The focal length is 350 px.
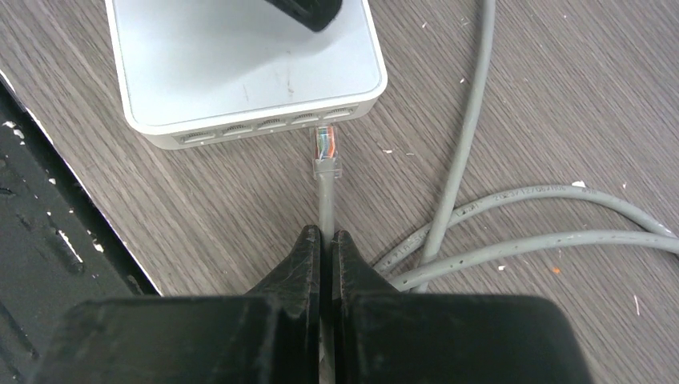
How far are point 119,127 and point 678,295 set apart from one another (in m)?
0.283

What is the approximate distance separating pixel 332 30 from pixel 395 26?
47 mm

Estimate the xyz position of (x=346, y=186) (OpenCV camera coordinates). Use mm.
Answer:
(5, -5, 158)

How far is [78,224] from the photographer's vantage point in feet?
0.451

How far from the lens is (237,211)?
0.486 feet

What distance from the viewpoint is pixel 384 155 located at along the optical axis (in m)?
0.163

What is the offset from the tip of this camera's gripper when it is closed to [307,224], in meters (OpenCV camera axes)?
(-0.009, -0.006, 0.003)

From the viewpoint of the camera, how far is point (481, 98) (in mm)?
173

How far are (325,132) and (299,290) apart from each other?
7.6cm

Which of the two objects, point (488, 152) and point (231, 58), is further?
point (488, 152)

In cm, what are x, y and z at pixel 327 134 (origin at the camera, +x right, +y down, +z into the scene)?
(-0.3, -2.5, 14.0)

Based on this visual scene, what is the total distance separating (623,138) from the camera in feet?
0.612

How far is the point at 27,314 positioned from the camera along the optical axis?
129 mm

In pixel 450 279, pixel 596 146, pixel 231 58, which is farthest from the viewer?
pixel 596 146

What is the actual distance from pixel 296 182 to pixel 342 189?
2.1cm

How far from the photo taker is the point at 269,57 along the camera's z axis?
0.448 feet

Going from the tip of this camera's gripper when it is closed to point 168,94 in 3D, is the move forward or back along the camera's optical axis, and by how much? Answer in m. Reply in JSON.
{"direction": "back", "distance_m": 0.021}

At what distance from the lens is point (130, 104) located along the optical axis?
0.412ft

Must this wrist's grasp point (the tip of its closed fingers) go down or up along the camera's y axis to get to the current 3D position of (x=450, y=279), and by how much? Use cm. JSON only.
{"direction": "down", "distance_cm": 2.0}

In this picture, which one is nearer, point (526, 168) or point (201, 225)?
point (201, 225)

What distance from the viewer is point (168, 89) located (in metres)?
0.128

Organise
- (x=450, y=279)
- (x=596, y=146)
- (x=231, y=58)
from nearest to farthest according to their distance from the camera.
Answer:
1. (x=231, y=58)
2. (x=450, y=279)
3. (x=596, y=146)

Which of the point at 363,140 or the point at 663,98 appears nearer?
the point at 363,140

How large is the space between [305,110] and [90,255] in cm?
10.3

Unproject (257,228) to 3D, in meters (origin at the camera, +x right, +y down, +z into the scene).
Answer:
(-0.033, 0.014, 0.149)

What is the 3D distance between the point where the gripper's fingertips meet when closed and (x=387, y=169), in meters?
0.043

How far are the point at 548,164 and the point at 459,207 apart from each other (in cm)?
5.7
